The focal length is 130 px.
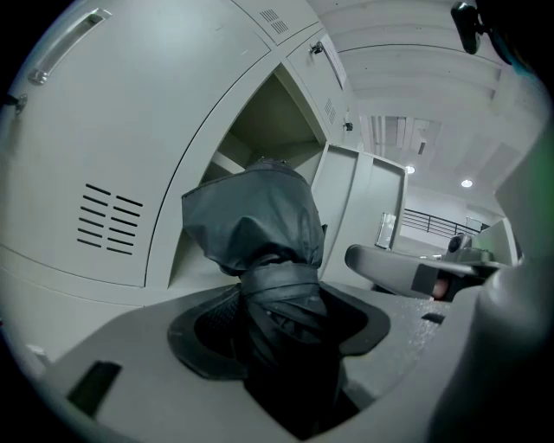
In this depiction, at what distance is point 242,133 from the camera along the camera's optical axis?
1.603ft

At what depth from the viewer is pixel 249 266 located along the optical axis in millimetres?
86

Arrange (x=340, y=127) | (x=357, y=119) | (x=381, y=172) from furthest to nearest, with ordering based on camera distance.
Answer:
(x=357, y=119), (x=340, y=127), (x=381, y=172)

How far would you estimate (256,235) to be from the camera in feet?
0.264

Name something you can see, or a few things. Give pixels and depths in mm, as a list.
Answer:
- wrapped fabric (277, 295): 77 mm

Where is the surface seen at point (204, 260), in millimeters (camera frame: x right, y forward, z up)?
(-170, 275, -92)

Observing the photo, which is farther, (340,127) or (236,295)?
(340,127)

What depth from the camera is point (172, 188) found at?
0.119 meters

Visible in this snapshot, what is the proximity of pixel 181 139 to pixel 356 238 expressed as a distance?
1.243 ft

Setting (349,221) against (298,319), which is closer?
(298,319)

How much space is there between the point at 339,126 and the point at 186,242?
0.628 meters

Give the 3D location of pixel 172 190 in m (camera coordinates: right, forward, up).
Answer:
(-0.116, 0.120, 0.033)

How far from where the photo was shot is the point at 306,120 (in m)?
0.287

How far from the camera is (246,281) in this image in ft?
0.281

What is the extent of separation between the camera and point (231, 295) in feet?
0.264

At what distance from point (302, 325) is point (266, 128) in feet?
1.749

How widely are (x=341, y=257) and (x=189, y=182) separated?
1.099 feet

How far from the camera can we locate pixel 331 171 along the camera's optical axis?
0.344m
